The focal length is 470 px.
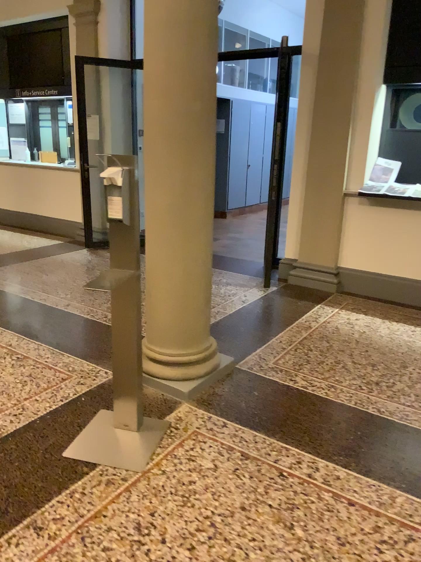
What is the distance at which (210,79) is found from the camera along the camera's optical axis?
234 cm

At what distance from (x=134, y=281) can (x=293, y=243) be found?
9.74ft

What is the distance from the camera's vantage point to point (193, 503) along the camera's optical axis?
6.25ft

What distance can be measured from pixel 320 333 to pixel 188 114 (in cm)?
201

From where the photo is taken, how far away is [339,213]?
14.9ft

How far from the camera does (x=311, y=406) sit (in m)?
2.62

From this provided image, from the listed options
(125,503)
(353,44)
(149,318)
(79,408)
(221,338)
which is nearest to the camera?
(125,503)

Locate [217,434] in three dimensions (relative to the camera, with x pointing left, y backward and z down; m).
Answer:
(-0.04, -2.34, 0.80)

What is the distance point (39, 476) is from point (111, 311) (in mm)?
768

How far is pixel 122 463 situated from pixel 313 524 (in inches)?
33.9

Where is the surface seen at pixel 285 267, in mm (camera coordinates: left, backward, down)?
(-792, -4922, -73)

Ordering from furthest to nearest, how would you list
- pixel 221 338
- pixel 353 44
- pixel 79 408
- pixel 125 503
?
1. pixel 353 44
2. pixel 221 338
3. pixel 79 408
4. pixel 125 503

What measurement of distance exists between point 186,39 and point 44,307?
2.52 m

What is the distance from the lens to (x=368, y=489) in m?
2.00

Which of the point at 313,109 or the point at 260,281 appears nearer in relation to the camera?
the point at 313,109

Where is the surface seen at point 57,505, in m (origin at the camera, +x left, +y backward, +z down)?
(0.61, -1.86, 0.91)

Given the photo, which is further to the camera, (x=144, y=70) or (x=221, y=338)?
(x=221, y=338)

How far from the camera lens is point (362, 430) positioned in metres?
2.41

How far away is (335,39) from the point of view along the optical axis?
4211mm

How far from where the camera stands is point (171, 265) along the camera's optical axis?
261cm

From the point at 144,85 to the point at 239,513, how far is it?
2017mm

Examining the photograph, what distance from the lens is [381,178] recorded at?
4.51m
